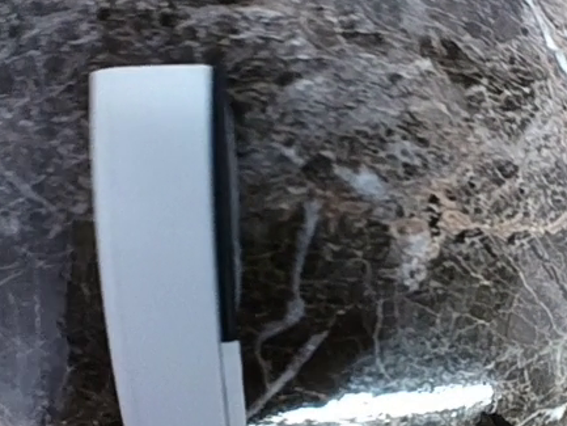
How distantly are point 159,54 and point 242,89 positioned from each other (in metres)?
0.02

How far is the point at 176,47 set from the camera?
102 mm

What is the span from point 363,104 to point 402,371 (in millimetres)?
76

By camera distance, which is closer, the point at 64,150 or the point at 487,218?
the point at 64,150

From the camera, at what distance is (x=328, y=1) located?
108 mm

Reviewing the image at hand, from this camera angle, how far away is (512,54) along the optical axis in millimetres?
121

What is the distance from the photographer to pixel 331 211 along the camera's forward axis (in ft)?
0.37

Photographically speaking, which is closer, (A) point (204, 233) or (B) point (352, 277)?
(A) point (204, 233)

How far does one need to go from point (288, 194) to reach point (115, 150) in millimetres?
47

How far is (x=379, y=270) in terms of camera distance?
11.7cm

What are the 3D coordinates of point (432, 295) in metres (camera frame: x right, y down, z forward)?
(0.042, 0.023, 0.121)

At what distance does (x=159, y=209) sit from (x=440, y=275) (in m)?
0.08

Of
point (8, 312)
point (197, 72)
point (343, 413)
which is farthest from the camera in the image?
point (343, 413)

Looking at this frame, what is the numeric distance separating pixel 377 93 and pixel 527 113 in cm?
5.2

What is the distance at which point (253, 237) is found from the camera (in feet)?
0.36

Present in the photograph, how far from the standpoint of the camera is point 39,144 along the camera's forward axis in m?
0.10

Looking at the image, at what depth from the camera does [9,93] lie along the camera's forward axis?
0.09 m

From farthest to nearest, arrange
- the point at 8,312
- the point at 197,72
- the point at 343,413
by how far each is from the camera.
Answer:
the point at 343,413 > the point at 8,312 > the point at 197,72

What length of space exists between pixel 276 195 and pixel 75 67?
59 mm

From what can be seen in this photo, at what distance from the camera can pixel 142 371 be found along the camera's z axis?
0.08 m

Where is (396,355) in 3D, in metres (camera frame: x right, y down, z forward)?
(0.032, 0.041, 0.121)

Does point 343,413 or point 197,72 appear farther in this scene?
point 343,413

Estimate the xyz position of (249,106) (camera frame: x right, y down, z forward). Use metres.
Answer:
(-0.008, -0.026, 0.107)
